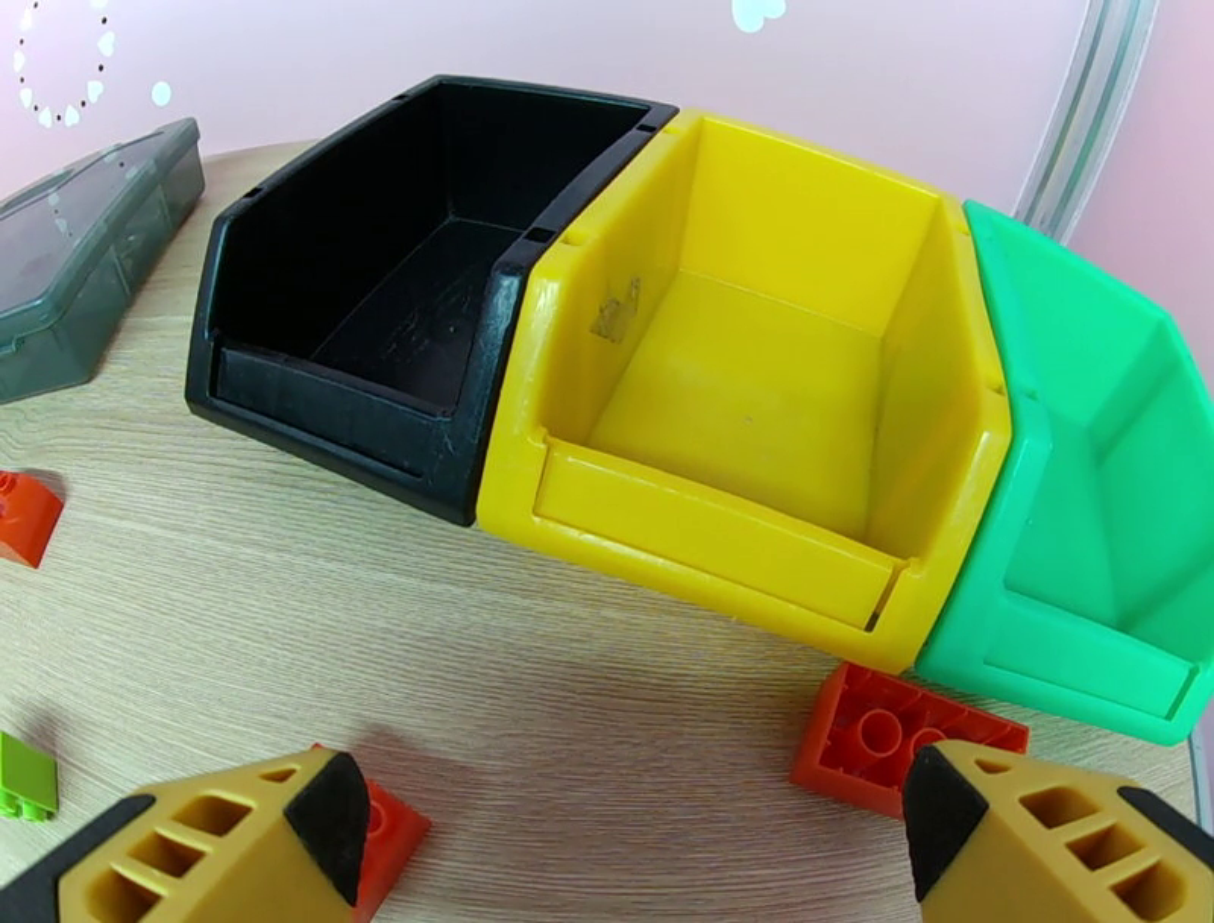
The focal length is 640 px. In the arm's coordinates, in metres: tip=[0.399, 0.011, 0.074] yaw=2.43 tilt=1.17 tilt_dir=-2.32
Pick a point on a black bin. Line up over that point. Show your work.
Black bin: at (360, 296)
Going straight down, the gripper lands at: (607, 843)
Error right in the image ≈ -0.112 m
Error up in the image ≈ 0.199 m
Image right, in the arm's axes = (cos(yaw), sin(yaw)) = (cos(2.43), sin(2.43)) = (-0.757, 0.653)
Image up, in the arm's axes = (-sin(yaw), cos(yaw)) = (-0.653, -0.757)
Move = error right × image right + error up × image up = -0.112 × (-0.757, 0.653) + 0.199 × (-0.653, -0.757) = (-0.045, -0.224) m
Target = tip + move = (0.399, 0.011) + (-0.045, -0.224) = (0.354, -0.213) m
Distance to move = √((-0.045)² + (-0.224)²) = 0.228 m
Lined up before moving (within 0.02 m)? 0.228 ≥ 0.02, so no
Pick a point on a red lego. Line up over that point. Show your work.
Red lego: at (870, 723)
Going straight down, the gripper lands at: (607, 843)
Error right in the image ≈ 0.064 m
Error up in the image ≈ 0.025 m
Image right, in the arm's axes = (cos(yaw), sin(yaw)) = (cos(2.43), sin(2.43)) = (-0.757, 0.653)
Image up, in the arm's axes = (-sin(yaw), cos(yaw)) = (-0.653, -0.757)
Move = error right × image right + error up × image up = 0.064 × (-0.757, 0.653) + 0.025 × (-0.653, -0.757) = (-0.065, 0.023) m
Target = tip + move = (0.399, 0.011) + (-0.065, 0.023) = (0.334, 0.034) m
Distance to move = √((-0.065)² + 0.023²) = 0.069 m
Lined up before moving (within 0.02 m)? 0.069 ≥ 0.02, so no
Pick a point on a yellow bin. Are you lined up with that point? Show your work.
Yellow bin: at (751, 421)
Going straight down, the gripper lands at: (607, 843)
Error right in the image ≈ 0.050 m
Error up in the image ≈ 0.143 m
Image right, in the arm's axes = (cos(yaw), sin(yaw)) = (cos(2.43), sin(2.43)) = (-0.757, 0.653)
Image up, in the arm's axes = (-sin(yaw), cos(yaw)) = (-0.653, -0.757)
Move = error right × image right + error up × image up = 0.050 × (-0.757, 0.653) + 0.143 × (-0.653, -0.757) = (-0.131, -0.076) m
Target = tip + move = (0.399, 0.011) + (-0.131, -0.076) = (0.268, -0.065) m
Distance to move = √((-0.131)² + (-0.076)²) = 0.151 m
Lined up (within 0.02 m)? 0.151 ≥ 0.02, so no
